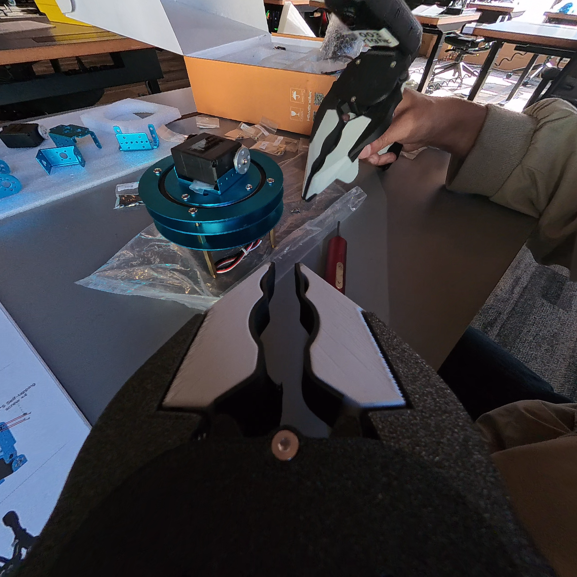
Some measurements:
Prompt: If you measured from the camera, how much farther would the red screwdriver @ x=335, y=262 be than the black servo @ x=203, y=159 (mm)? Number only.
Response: 54

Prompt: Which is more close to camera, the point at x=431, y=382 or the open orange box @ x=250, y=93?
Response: point at x=431, y=382

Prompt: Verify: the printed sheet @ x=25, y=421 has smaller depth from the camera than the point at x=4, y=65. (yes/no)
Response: Yes.

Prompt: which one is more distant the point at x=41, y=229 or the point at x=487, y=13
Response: point at x=487, y=13

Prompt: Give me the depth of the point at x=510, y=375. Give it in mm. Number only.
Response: 353

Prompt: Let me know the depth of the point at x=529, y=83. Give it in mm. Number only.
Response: 3408

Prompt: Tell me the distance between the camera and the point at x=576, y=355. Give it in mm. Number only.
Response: 1015

